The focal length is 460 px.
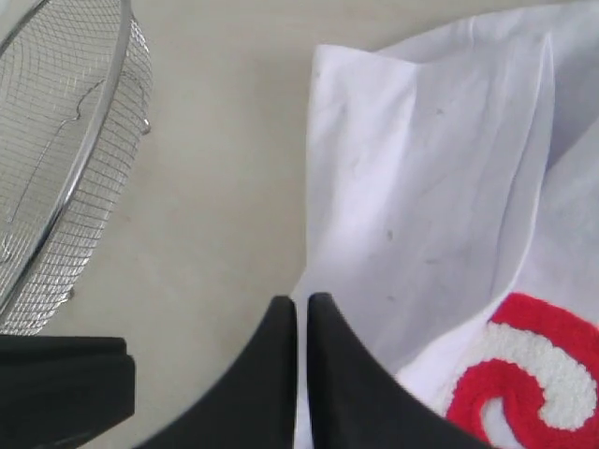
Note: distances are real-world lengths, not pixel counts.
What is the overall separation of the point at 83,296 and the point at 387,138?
0.775ft

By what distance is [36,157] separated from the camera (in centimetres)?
41.3

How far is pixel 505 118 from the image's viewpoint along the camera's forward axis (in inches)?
7.46

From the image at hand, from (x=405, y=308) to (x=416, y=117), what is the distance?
0.292 ft

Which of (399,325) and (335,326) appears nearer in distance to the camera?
(335,326)

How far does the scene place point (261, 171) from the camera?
0.272 meters

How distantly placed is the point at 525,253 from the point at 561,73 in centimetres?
8.1

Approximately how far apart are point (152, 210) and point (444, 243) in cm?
20.5

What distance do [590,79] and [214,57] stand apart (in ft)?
0.800

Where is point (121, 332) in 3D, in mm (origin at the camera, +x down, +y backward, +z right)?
(79, -288, -109)

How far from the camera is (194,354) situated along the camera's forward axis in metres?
0.252

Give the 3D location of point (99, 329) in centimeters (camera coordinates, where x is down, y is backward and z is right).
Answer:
(8.0, -30.0, -12.7)

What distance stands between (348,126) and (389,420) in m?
0.176

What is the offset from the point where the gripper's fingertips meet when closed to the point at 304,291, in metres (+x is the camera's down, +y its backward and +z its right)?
(0.006, -0.092, 0.002)

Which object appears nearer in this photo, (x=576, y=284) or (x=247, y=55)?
(x=576, y=284)

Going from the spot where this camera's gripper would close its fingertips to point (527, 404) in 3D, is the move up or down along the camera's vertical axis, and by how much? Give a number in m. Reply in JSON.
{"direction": "down", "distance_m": 0.033}

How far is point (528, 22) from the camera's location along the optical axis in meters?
0.211

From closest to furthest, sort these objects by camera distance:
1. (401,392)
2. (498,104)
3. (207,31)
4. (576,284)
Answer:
(401,392) → (576,284) → (498,104) → (207,31)

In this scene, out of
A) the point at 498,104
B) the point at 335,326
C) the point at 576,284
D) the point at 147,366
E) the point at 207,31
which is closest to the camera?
the point at 335,326

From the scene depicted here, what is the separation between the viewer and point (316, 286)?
0.210 metres

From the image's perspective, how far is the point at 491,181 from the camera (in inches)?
7.02

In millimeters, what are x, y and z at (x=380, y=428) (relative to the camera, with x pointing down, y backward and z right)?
(30, -63, 11)

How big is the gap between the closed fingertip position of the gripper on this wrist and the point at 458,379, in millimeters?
76

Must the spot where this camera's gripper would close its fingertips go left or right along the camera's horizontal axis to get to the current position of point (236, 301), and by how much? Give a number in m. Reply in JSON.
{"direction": "left", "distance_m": 0.034}

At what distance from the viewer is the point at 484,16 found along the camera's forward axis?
0.739 ft

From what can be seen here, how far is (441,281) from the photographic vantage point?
176 mm

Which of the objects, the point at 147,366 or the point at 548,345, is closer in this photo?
the point at 548,345
